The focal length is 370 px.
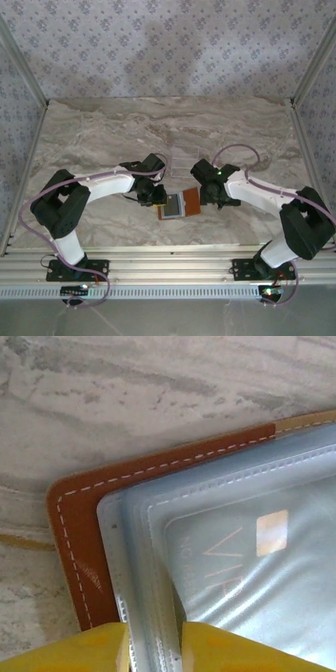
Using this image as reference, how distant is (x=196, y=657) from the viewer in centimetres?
7.1

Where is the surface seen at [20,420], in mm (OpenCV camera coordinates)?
(-28, -16, 70)

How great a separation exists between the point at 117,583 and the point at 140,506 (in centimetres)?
2.0

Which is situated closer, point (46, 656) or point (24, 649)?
point (46, 656)

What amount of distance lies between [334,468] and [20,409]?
74 millimetres

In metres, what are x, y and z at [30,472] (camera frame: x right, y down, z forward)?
(-0.028, -0.006, 0.075)

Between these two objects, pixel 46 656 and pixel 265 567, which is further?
pixel 265 567

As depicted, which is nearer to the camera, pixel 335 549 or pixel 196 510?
pixel 196 510

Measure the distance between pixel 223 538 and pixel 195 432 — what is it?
0.026 meters

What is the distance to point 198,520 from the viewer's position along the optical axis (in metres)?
0.083

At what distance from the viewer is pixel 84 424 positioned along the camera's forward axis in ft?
0.249

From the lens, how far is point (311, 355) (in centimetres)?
9.2

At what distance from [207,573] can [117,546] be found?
0.023 metres

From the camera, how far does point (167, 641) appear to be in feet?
0.312

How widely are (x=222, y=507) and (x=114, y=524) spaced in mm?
24

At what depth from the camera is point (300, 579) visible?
0.103 m

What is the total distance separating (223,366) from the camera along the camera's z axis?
0.084m

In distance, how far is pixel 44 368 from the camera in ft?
0.225

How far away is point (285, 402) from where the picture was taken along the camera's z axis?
0.095 meters

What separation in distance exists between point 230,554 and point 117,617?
0.102 ft

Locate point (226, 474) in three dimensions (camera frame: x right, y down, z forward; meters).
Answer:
(0.013, -0.006, 0.083)
